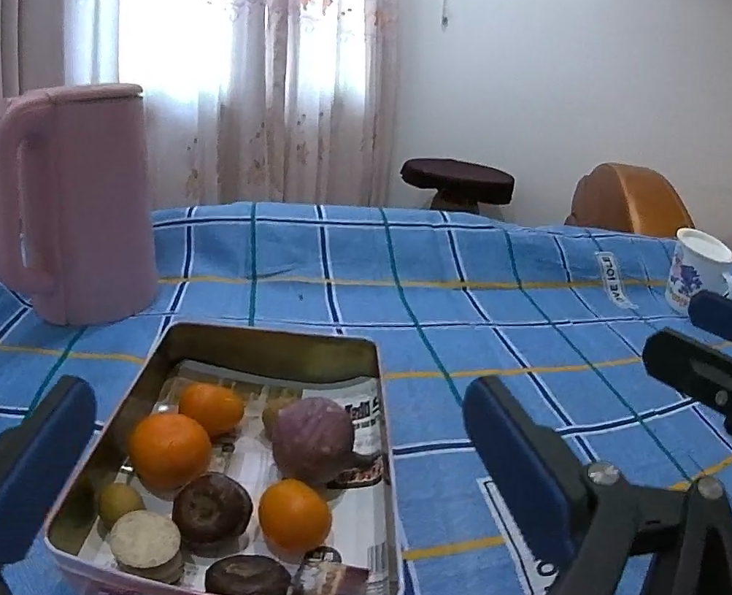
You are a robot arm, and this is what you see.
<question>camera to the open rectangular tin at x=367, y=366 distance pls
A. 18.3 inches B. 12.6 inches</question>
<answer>B.</answer>
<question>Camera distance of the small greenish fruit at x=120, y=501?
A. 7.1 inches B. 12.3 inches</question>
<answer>A.</answer>
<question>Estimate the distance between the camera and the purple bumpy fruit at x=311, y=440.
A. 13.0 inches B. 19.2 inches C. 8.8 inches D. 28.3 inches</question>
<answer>C.</answer>
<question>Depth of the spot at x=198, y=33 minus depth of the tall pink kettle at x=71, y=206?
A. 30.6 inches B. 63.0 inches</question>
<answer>A.</answer>
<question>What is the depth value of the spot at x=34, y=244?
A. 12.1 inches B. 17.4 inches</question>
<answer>A.</answer>
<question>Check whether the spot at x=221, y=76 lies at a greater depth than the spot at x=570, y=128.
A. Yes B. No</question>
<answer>B.</answer>
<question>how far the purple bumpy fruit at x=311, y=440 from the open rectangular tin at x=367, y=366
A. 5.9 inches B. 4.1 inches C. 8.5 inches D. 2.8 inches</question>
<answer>B.</answer>
